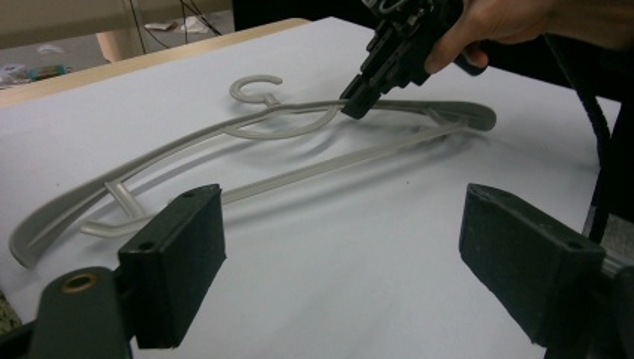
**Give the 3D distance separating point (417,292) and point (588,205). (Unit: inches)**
They're about 8.1 in apart.

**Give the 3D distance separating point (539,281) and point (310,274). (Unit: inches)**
They're about 6.4 in apart.

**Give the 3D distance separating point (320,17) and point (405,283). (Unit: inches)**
They're about 52.5 in apart.

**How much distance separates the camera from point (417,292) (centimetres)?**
The depth is 21.8 cm.

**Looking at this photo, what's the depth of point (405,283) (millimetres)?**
It's about 222 mm away.

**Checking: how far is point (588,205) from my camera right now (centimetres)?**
29.7 cm from the camera.

